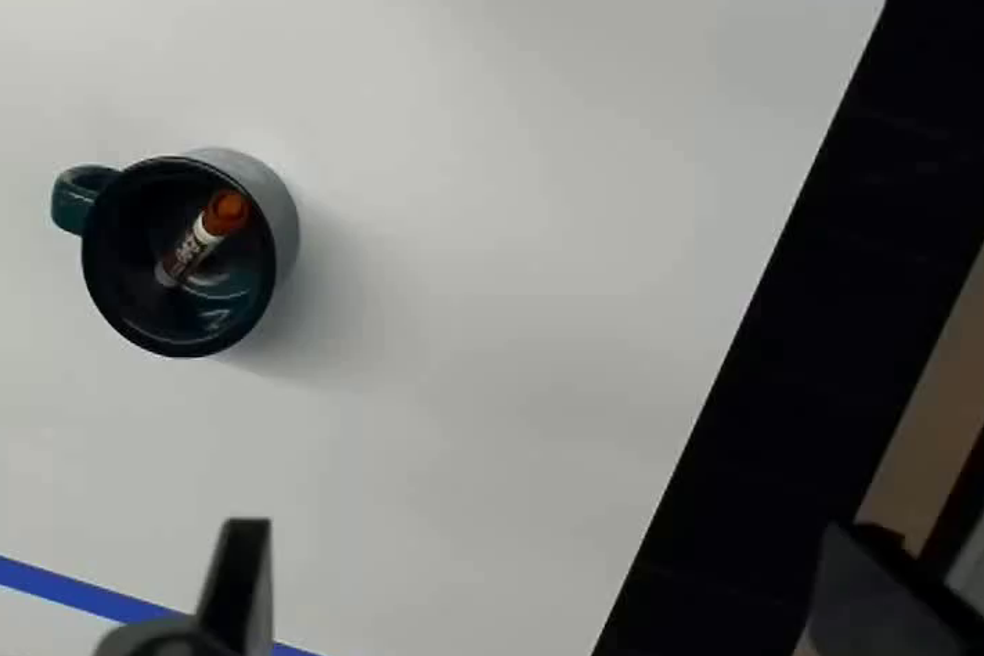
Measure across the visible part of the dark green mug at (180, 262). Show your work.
Actual size ≈ 10.7 cm
Edges: (166, 157), (194, 356)
Apparent size = sqrt((194 - 166)^2 + (356 - 157)^2) = 201 px
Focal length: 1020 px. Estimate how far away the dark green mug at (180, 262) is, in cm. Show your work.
Distance = focal length * actual size / apparent size = 1020 * 10.7 / 201 = 54.3 cm
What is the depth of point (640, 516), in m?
0.642
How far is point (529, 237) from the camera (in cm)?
58.7
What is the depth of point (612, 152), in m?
0.563
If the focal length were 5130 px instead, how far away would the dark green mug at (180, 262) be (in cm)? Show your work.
Distance = focal length * actual size / apparent size = 5130 * 10.7 / 201 = 273.1 cm
